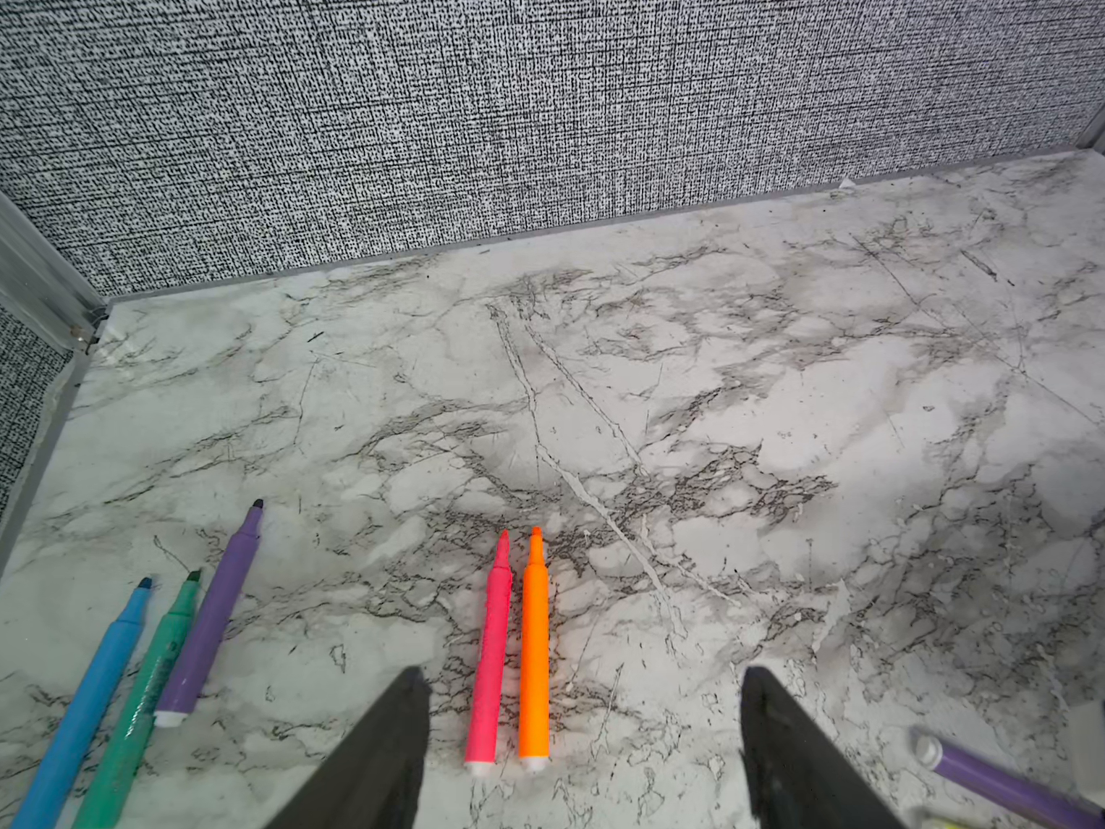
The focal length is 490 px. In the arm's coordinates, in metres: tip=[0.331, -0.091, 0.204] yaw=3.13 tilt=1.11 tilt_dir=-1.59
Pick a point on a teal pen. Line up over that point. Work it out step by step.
Teal pen: at (107, 796)
Spot straight below the gripper: (576, 761)
Offset right in the image ≈ -0.229 m
Offset up in the image ≈ -0.015 m
Image right, in the arm's axes = (cos(yaw), sin(yaw)) = (cos(3.13), sin(3.13)) = (-1.000, 0.012)
Image up, in the arm's axes = (-sin(yaw), cos(yaw)) = (-0.012, -1.000)
Move = offset right × image right + offset up × image up = -0.229 × (-1.000, 0.012) + (-0.015) × (-0.012, -1.000) = (0.229, 0.012) m
New position = tip + move = (0.331, -0.091) + (0.229, 0.012) = (0.560, -0.079) m
Distance to move = √(0.229² + 0.012²) = 0.229 m
Lined up to begin with (within 0.02 m)? 0.229 ≥ 0.02, so no
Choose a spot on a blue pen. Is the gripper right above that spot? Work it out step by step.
Blue pen: at (58, 769)
Spot straight below the gripper: (576, 761)
Offset right in the image ≈ -0.257 m
Offset up in the image ≈ -0.004 m
Image right, in the arm's axes = (cos(yaw), sin(yaw)) = (cos(3.13), sin(3.13)) = (-1.000, 0.012)
Image up, in the arm's axes = (-sin(yaw), cos(yaw)) = (-0.012, -1.000)
Move = offset right × image right + offset up × image up = -0.257 × (-1.000, 0.012) + (-0.004) × (-0.012, -1.000) = (0.257, 0.001) m
New position = tip + move = (0.331, -0.091) + (0.257, 0.001) = (0.588, -0.090) m
Distance to move = √(0.257² + 0.001²) = 0.257 m
Lined up (within 0.02 m)? 0.257 ≥ 0.02, so no
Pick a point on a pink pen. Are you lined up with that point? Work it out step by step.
Pink pen: at (498, 584)
Spot straight below the gripper: (576, 761)
Offset right in the image ≈ -0.047 m
Offset up in the image ≈ 0.081 m
Image right, in the arm's axes = (cos(yaw), sin(yaw)) = (cos(3.13), sin(3.13)) = (-1.000, 0.012)
Image up, in the arm's axes = (-sin(yaw), cos(yaw)) = (-0.012, -1.000)
Move = offset right × image right + offset up × image up = -0.047 × (-1.000, 0.012) + 0.081 × (-0.012, -1.000) = (0.046, -0.082) m
New position = tip + move = (0.331, -0.091) + (0.046, -0.082) = (0.377, -0.173) m
Distance to move = √(0.046² + (-0.082)²) = 0.094 m
Lined up (within 0.02 m)? 0.094 ≥ 0.02, so no
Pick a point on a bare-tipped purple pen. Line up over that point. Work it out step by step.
Bare-tipped purple pen: at (208, 630)
Spot straight below the gripper: (576, 761)
Offset right in the image ≈ -0.209 m
Offset up in the image ≈ 0.057 m
Image right, in the arm's axes = (cos(yaw), sin(yaw)) = (cos(3.13), sin(3.13)) = (-1.000, 0.012)
Image up, in the arm's axes = (-sin(yaw), cos(yaw)) = (-0.012, -1.000)
Move = offset right × image right + offset up × image up = -0.209 × (-1.000, 0.012) + 0.057 × (-0.012, -1.000) = (0.208, -0.060) m
New position = tip + move = (0.331, -0.091) + (0.208, -0.060) = (0.539, -0.151) m
Distance to move = √(0.208² + (-0.060)²) = 0.216 m
Lined up to begin with (within 0.02 m)? 0.216 ≥ 0.02, so no
